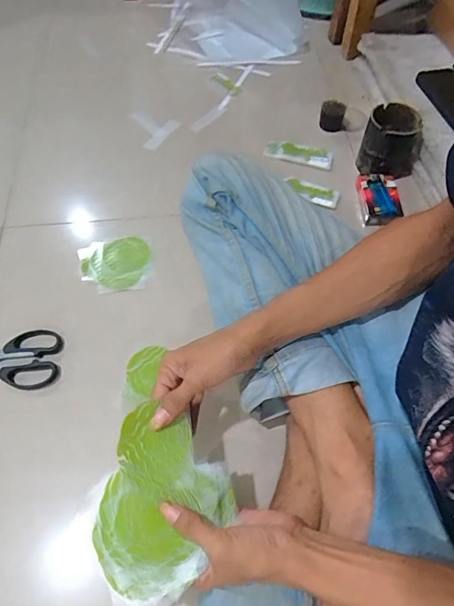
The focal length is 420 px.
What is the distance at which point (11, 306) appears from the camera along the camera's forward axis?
1.937 ft

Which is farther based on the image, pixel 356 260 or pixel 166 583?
pixel 356 260

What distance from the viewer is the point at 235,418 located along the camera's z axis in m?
0.52

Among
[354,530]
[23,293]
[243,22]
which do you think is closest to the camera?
[354,530]

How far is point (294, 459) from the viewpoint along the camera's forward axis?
1.491 ft

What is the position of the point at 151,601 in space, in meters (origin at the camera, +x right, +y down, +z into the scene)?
(-0.063, 0.248, 0.348)

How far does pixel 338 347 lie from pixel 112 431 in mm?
291

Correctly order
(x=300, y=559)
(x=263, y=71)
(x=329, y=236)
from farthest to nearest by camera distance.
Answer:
(x=263, y=71) → (x=329, y=236) → (x=300, y=559)

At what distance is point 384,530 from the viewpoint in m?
0.36

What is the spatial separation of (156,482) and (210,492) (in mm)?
52

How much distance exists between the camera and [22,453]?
0.50 metres

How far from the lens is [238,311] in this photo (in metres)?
0.49

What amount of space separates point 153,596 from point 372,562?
0.18 m

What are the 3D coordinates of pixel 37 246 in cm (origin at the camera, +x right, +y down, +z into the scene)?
(-28.8, -8.5, 65.5)

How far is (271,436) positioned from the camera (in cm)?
50.7

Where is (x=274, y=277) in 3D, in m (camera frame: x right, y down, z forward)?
(0.055, -0.029, 0.484)

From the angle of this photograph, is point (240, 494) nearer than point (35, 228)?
Yes

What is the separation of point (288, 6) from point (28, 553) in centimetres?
118.5

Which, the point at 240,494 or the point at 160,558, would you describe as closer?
the point at 160,558

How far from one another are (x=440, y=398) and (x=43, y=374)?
1.506ft

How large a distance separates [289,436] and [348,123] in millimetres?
635

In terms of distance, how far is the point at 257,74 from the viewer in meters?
0.92

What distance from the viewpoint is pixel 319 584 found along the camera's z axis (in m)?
0.33
